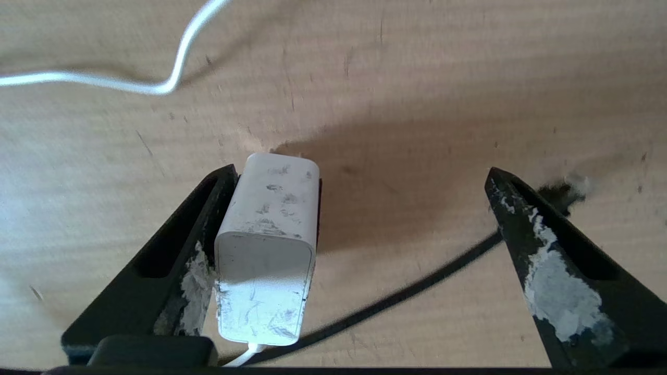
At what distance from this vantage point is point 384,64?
143 millimetres

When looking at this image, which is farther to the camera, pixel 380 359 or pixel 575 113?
pixel 380 359

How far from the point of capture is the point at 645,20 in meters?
0.145

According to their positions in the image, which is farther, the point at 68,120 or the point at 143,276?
the point at 68,120

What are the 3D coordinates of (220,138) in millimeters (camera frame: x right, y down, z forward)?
(-49, -23, 148)

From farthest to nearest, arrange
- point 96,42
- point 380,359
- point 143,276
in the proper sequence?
point 380,359 > point 96,42 > point 143,276

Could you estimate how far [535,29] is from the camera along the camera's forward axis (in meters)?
0.143

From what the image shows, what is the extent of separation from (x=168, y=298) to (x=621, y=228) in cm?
20.9

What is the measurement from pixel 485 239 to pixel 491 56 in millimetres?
84

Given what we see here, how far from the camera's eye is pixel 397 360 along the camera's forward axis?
0.186 metres

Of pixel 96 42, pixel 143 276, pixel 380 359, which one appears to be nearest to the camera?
pixel 143 276

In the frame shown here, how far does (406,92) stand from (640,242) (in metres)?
0.149

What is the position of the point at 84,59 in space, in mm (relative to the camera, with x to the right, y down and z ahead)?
(-101, -54, 136)

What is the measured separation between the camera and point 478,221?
0.533ft

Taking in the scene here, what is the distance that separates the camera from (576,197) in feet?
0.517

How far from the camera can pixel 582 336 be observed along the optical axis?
2.92 inches

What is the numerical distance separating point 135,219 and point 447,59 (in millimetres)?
157

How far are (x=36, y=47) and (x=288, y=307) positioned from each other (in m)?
0.143

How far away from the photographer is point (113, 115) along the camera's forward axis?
143mm

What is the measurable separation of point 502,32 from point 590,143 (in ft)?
0.225

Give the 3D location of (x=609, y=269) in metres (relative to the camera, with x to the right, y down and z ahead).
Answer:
(0.065, 0.018, 0.079)

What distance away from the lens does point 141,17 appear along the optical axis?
0.132m

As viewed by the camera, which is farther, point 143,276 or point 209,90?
point 209,90
